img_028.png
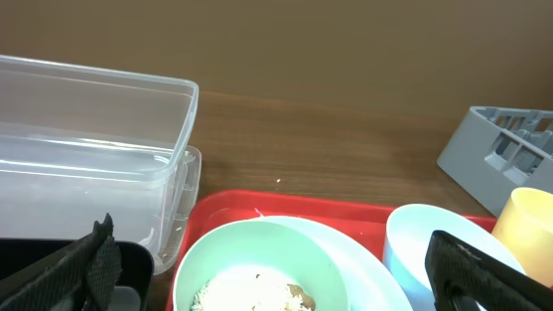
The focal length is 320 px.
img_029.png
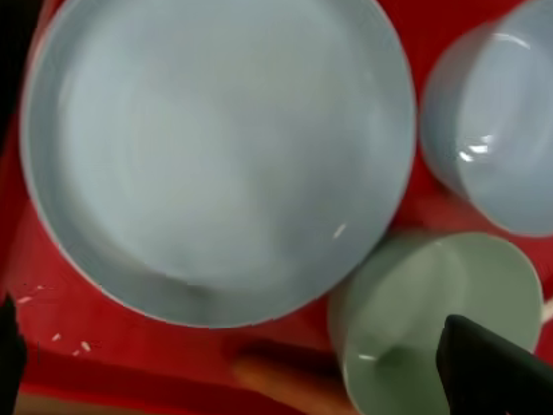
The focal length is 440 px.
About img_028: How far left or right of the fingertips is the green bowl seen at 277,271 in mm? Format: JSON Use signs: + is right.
{"right_mm": 5}
